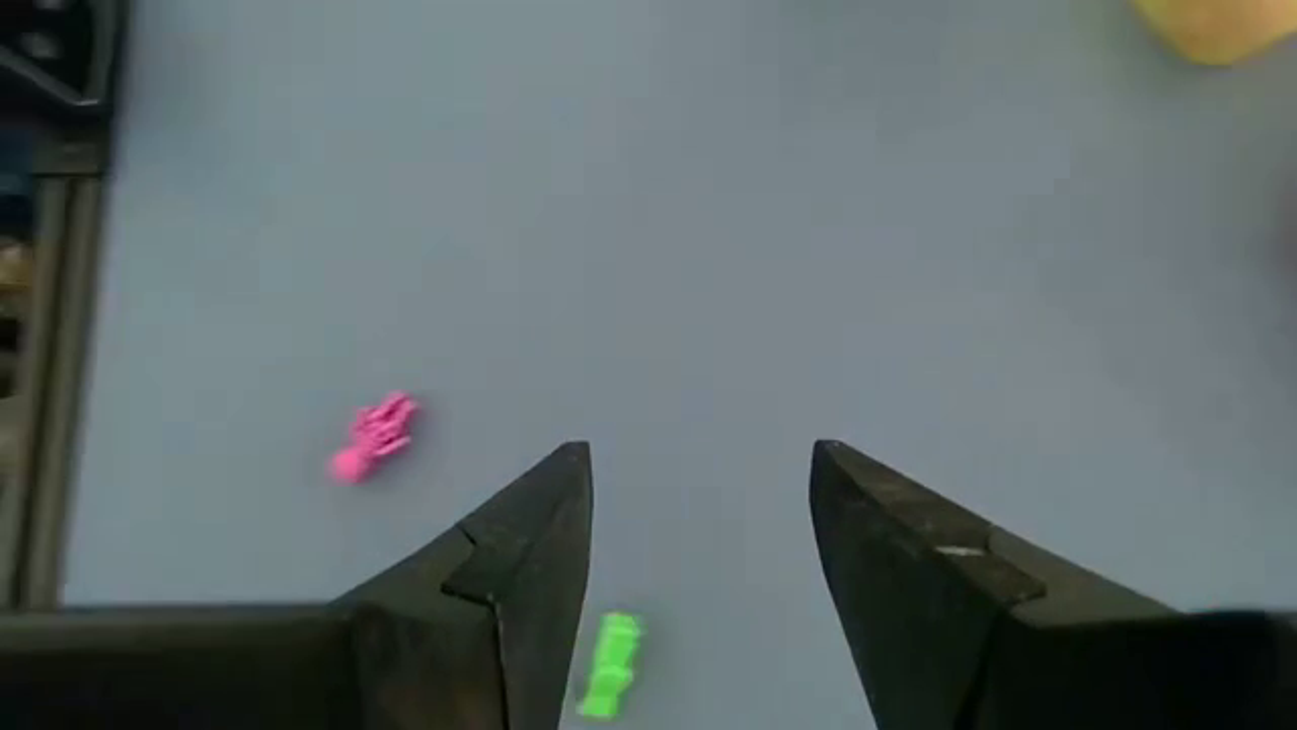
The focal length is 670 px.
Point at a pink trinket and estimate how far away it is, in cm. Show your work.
Position in the image: (375, 439)
Edge pixels: (332, 469), (416, 402)
Size in pixels = sqrt((416 - 332)^2 + (469 - 402)^2) = 107 px
True size ≈ 3.5 cm
Depth = focal length * true size / size in pixels = 670 * 3.5 / 107 = 21.9 cm
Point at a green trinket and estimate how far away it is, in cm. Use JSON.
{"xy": [606, 666], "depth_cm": 21.2}
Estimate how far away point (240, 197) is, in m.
0.248
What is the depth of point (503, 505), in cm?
7.9
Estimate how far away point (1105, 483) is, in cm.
24.0
